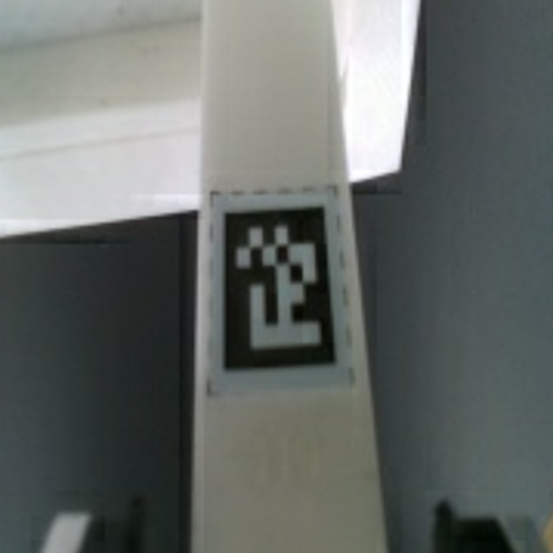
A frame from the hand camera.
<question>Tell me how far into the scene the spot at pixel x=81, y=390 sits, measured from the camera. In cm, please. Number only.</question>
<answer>27.4</answer>
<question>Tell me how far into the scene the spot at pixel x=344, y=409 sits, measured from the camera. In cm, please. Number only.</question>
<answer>8.7</answer>
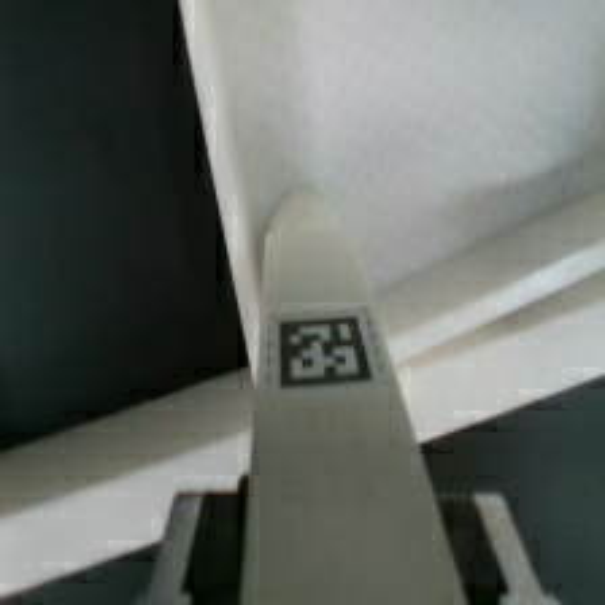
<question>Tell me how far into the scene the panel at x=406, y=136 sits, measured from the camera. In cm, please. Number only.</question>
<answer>17.6</answer>
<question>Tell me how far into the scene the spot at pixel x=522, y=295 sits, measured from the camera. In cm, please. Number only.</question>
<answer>17.2</answer>
